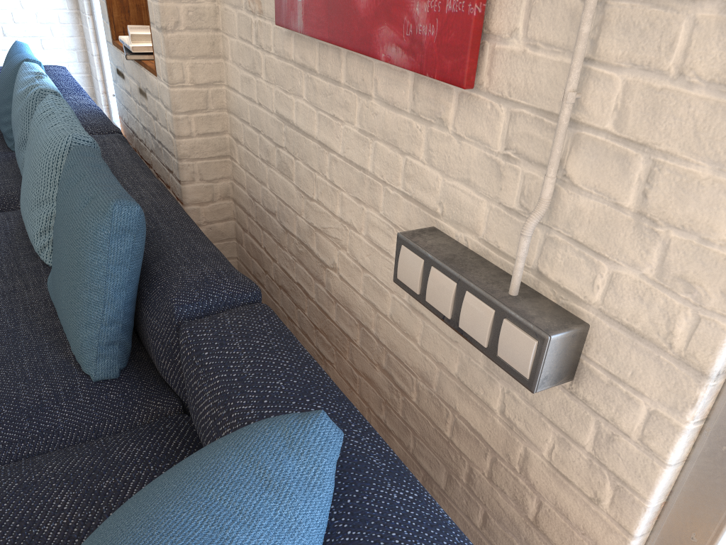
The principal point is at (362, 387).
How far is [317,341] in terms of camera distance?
5.95 ft

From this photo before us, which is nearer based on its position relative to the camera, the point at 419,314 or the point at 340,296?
the point at 419,314

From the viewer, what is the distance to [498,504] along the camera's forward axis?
3.97 feet

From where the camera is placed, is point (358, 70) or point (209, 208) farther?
point (209, 208)

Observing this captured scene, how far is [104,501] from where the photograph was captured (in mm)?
1146

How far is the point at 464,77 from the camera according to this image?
94 cm

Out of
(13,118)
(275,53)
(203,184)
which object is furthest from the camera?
(13,118)

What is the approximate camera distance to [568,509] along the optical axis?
1.03 m

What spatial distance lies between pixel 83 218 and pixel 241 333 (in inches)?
17.9

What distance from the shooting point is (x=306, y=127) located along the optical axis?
1.52 m

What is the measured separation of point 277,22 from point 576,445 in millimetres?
1182

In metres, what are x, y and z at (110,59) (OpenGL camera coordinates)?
(-1.04, 1.35, -2.54)

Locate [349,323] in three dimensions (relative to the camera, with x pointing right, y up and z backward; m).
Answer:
(-0.03, 0.17, -1.59)

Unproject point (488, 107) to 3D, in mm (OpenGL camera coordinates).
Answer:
(194, 435, -959)

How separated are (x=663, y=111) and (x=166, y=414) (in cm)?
115

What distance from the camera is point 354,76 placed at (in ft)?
4.18

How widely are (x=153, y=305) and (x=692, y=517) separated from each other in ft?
3.75

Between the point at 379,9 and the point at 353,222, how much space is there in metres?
0.45

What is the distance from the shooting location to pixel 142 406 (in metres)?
1.43

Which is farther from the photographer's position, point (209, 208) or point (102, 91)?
point (102, 91)

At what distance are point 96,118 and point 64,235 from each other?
1.31 m

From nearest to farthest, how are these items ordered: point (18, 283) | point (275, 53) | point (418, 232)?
point (418, 232), point (275, 53), point (18, 283)

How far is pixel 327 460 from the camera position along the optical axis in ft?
2.85
